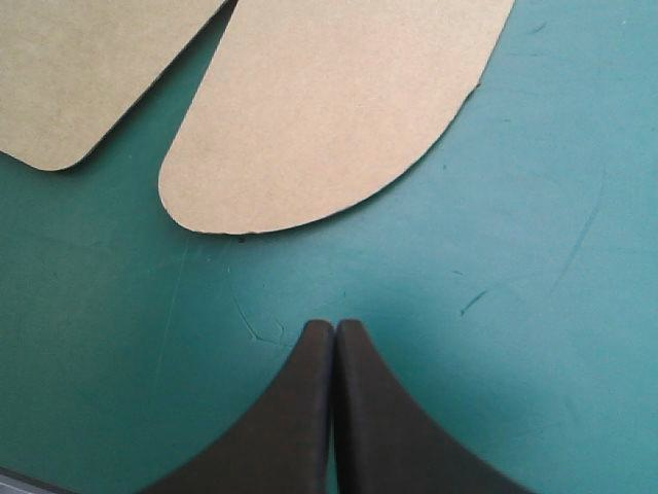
So how far away from us is the point at 36,39 in this picture? Roughly is fine. Tell me briefly. -> I'd estimate 207 millimetres.
how far the point at 236,135 from the point at 36,39
Roughly is fine. Tell me briefly. -> It comes to 97 millimetres.
Less than 430 millimetres between the lens and the point at 236,135? (Y/N) -> Y
What's the distance to the point at 193,108 from the camera position? Roughly is fine. Tell me briefly. -> The camera is 190 millimetres from the point at 193,108.
How far away from the viewer does the point at 446,273 sit? Roughly is fine. Tell me briefly. -> Close to 176 millimetres.
distance from camera to the point at 451,408? Roughly is fine. Tell me briefly. -> About 169 millimetres from the camera.
